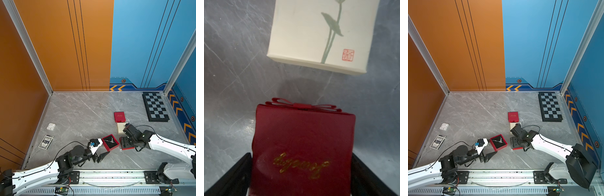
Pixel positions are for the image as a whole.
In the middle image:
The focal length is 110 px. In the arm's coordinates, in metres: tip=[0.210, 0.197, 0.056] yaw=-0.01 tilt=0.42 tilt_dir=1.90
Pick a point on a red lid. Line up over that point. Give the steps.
Red lid: pixel (301, 144)
Spot straight below the gripper: (300, 158)
Offset right in the picture ~ 0.003 m
Offset up in the picture ~ 0.016 m
Picture right, in the arm's axes = (cos(yaw), sin(yaw)) = (cos(-0.01), sin(-0.01)) = (1.000, -0.010)
Picture up, in the arm's axes = (-sin(yaw), cos(yaw)) = (0.010, 1.000)
Move = offset right * picture right + offset up * picture up = 0.003 * (1.000, -0.010) + 0.016 * (0.010, 1.000) = (0.003, 0.016) m
Target = tip + move = (0.210, 0.197) + (0.003, 0.016) = (0.213, 0.213) m
Length of the move = sqrt(0.003**2 + 0.016**2) = 0.016 m
Lined up already (within 0.02 m)? 0.016 < 0.02, so yes
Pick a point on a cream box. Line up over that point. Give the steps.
Cream box: pixel (319, 33)
Spot straight below the gripper: (300, 158)
Offset right in the picture ~ 0.015 m
Offset up in the picture ~ 0.099 m
Picture right, in the arm's axes = (cos(yaw), sin(yaw)) = (cos(-0.01), sin(-0.01)) = (1.000, -0.010)
Picture up, in the arm's axes = (-sin(yaw), cos(yaw)) = (0.010, 1.000)
Move = offset right * picture right + offset up * picture up = 0.015 * (1.000, -0.010) + 0.099 * (0.010, 1.000) = (0.016, 0.099) m
Target = tip + move = (0.210, 0.197) + (0.016, 0.099) = (0.226, 0.296) m
Length of the move = sqrt(0.016**2 + 0.099**2) = 0.100 m
Lined up already (within 0.02 m)? 0.100 >= 0.02, so no
